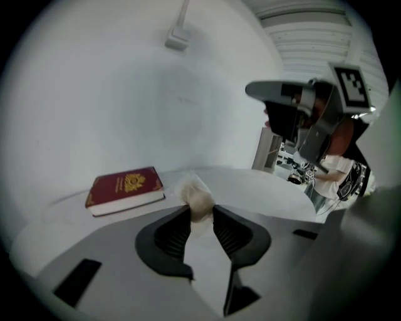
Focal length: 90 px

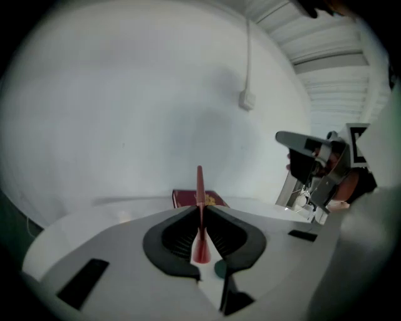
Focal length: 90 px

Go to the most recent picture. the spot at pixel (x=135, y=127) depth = 306mm
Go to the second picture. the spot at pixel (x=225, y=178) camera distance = 520mm
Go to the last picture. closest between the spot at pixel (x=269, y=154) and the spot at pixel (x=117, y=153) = The spot at pixel (x=117, y=153)
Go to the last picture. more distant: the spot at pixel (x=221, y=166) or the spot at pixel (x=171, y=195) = The spot at pixel (x=221, y=166)
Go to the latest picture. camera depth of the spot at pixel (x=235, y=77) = 404mm
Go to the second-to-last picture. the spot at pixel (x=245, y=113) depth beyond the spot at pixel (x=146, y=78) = 390mm
